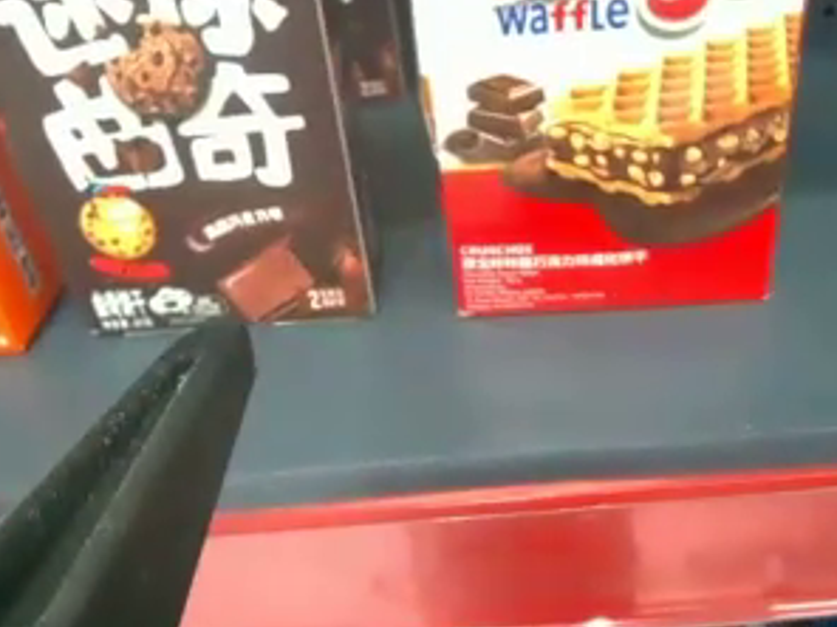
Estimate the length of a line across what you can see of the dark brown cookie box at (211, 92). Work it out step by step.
Physical span ≈ 8.4 cm
Edges: (5, 126), (334, 72)
Span in pixels = √((334 − 5)² + (126 − 72)²) = 333 px
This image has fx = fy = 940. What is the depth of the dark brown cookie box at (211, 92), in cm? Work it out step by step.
Depth = focal length × physical span / span in pixels = 940 × 8.4 / 333 = 23.7 cm
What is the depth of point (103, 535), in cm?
8.7
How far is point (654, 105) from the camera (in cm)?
24.2
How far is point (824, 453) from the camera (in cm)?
23.8
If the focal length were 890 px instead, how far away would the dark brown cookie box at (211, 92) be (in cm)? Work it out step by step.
Depth = focal length × physical span / span in pixels = 890 × 8.4 / 333 = 22.5 cm
